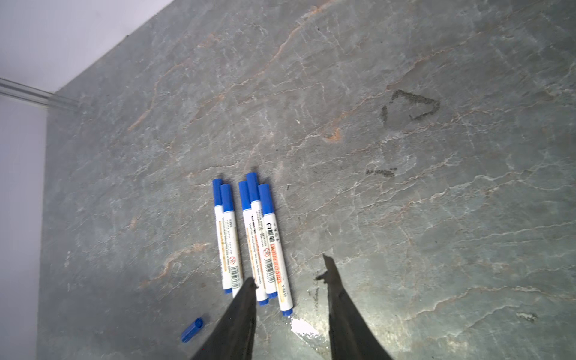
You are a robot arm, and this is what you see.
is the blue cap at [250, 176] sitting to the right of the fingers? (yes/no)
No.
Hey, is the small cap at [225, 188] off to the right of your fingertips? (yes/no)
No.
